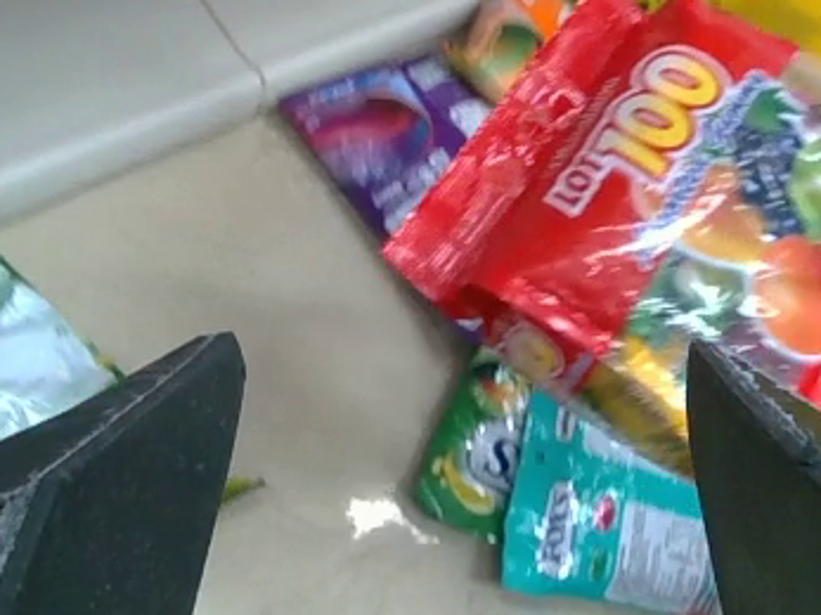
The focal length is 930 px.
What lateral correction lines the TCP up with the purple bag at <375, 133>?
From here, 64 mm left.
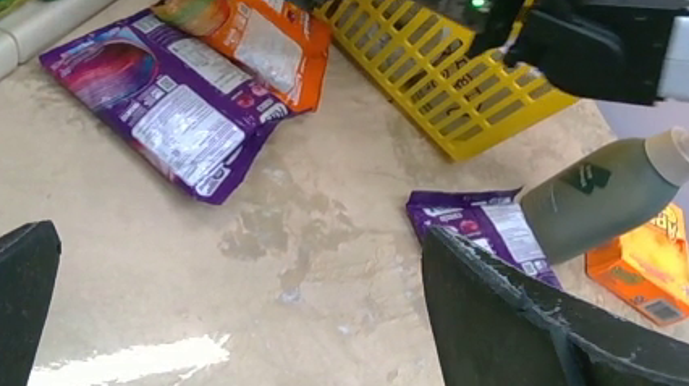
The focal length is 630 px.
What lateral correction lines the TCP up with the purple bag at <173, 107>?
From here, 61 mm left.
